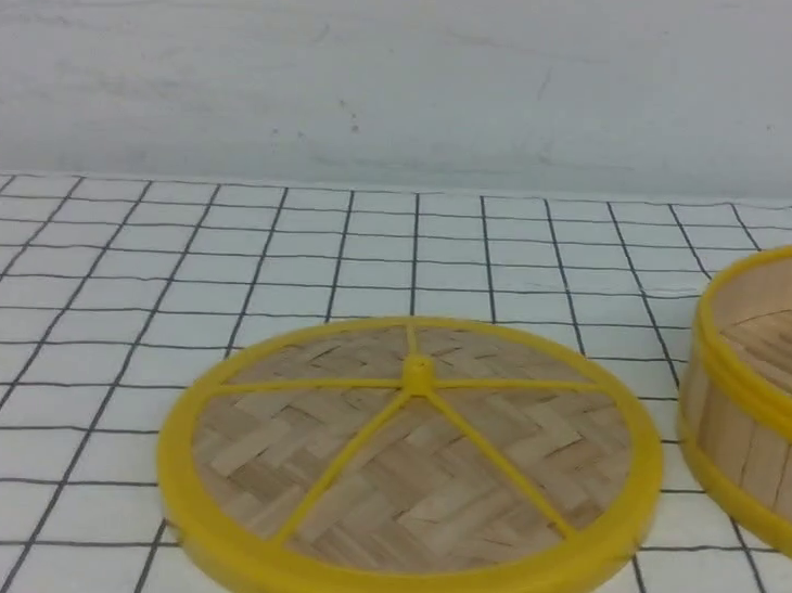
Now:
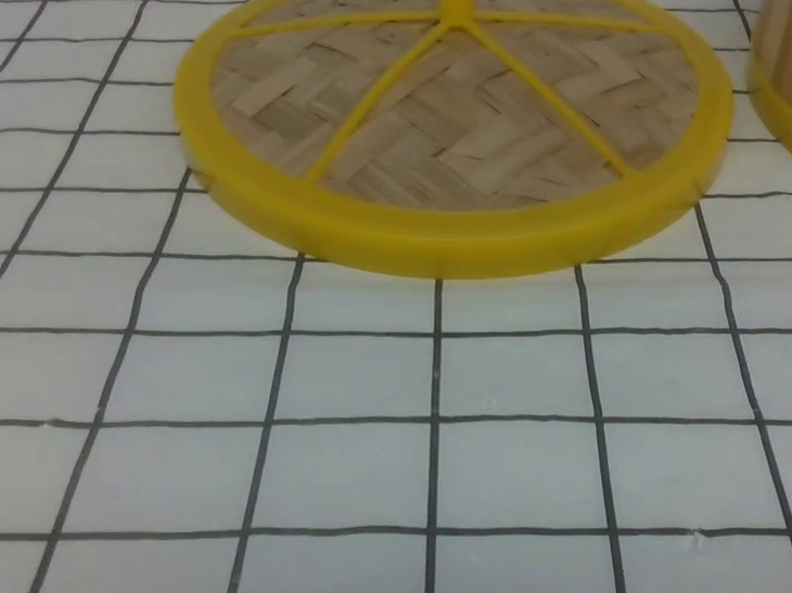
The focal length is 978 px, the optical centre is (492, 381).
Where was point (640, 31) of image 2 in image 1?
[580, 390]
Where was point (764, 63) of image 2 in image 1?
[689, 421]
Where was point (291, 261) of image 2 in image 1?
out of view
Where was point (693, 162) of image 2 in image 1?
[629, 520]
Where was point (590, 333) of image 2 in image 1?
out of view
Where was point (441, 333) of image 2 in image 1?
out of view
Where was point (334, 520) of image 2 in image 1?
out of view
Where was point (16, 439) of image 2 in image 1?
out of view
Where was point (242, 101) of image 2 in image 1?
[220, 460]
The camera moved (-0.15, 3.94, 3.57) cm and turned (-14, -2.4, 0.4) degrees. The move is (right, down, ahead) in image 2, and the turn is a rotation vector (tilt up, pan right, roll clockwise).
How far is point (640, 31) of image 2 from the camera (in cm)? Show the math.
Same point in image 1: (580, 390)
Lens distortion: small
Without the rotation = (580, 390) rotated by (14, 2.4, -0.4) degrees = (624, 145)
Parallax in y = 145 − 31 = 114 px
Pixels from centre = 145 − 381 = -236 px
Depth = (focal length × move down − pixels from centre × move ahead) / parallax = (978 × 3.94 − (-236) × 3.57) / 114 = (3853.32 − (-842.52)) / 114 = 4695.84 / 114 = 41.2 cm
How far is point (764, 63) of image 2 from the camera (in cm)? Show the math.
Same point in image 1: (689, 421)
Lens distortion: small
Without the rotation = (689, 421) rotated by (14, 2.4, -0.4) degrees = (736, 177)
Parallax in y = 177 − 63 = 114 px
Pixels from centre = 177 − 381 = -204 px
Depth = (focal length × move down − pixels from centre × move ahead) / parallax = (978 × 3.94 − (-204) × 3.57) / 114 = (3853.32 − (-728.28)) / 114 = 4581.6 / 114 = 40.2 cm
